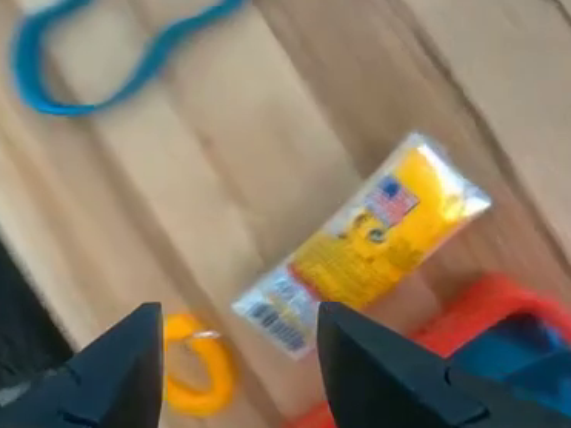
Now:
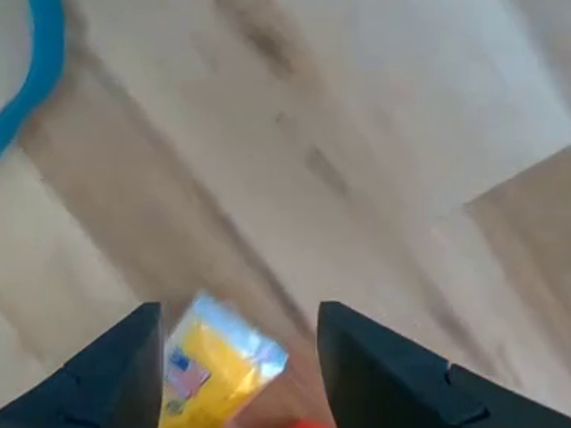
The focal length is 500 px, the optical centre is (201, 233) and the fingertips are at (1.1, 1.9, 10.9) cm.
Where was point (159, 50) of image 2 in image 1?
out of view
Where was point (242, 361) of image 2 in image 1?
[450, 192]
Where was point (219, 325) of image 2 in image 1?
[431, 159]
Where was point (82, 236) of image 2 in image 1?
[299, 86]
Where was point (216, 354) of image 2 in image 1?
[426, 182]
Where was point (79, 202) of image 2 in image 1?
[301, 53]
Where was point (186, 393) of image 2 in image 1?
[390, 221]
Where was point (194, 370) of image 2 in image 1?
[401, 198]
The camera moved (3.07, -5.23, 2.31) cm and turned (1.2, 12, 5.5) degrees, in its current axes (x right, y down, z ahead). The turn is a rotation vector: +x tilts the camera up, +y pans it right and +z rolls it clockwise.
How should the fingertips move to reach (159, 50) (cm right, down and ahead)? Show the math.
Same point in image 1: out of view, so can't triangulate
Depth ≈ 13.8 cm
Right of the camera = (x - centre x) · depth / focal length = (159 - 201) · 13.8 / 500 = -1.2 cm
Down from the camera = (y - centre y) · depth / focal length = (50 - 233) · 13.8 / 500 = -5.1 cm
From the fingertips = (right, down, depth) - fingertips = (-1.2, -5.1, 13.8) - (1.1, 1.9, 10.9) = (-2.3, -7.0, 2.9) cm
Would closing now pinch that exact spot? no
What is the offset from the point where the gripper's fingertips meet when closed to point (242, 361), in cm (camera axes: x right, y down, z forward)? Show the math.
Same point in image 1: (450, 192)
Lens distortion: small
Without the rotation = (450, 192) rotated by (-1.2, -12, -5.5) degrees = (326, 188)
Shift in y = 188 - 361 = -173 px
Pixels from centre = 188 - 233 = -45 px
Depth = (focal length · move down - pixels from centre · move ahead) / shift = (500 · (-5.23) - (-45) · 2.31) / (-173) = (-2615 - (-103.95)) / (-173) = -2511.05 / (-173) = 14.5 cm
Right of the camera = (x - centre x) · depth / focal length = (242 - 201) · 14.5 / 500 = 1.2 cm
Down from the camera = (y - centre y) · depth / focal length = (361 - 233) · 14.5 / 500 = 3.7 cm
From the fingertips = (right, down, depth) - fingertips = (1.2, 3.7, 14.5) - (1.1, 1.9, 10.9) = (0.1, 1.8, 3.6) cm
Would closing now pinch that exact spot? no
